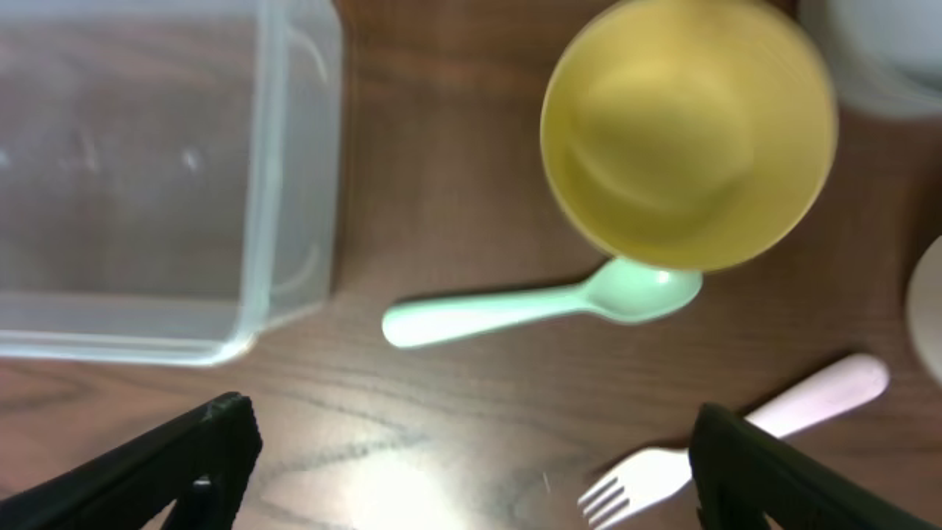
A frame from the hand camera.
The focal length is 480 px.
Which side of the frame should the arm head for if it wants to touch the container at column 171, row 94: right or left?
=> left
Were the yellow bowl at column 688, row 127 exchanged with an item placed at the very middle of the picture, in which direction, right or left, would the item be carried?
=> right
